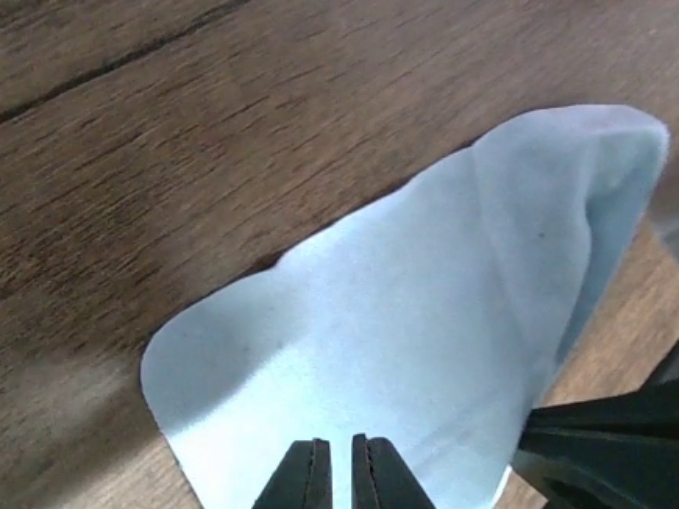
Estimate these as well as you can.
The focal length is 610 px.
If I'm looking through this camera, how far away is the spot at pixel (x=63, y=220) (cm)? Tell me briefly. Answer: About 8.7 cm.
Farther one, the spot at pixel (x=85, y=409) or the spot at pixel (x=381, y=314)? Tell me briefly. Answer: The spot at pixel (x=381, y=314) lies farther out.
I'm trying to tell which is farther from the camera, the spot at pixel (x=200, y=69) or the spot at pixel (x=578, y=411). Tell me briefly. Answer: The more distant is the spot at pixel (x=578, y=411).
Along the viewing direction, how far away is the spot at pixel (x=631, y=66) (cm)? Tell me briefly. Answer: Around 16.9 cm.
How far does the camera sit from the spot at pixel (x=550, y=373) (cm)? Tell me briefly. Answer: Close to 16.6 cm.
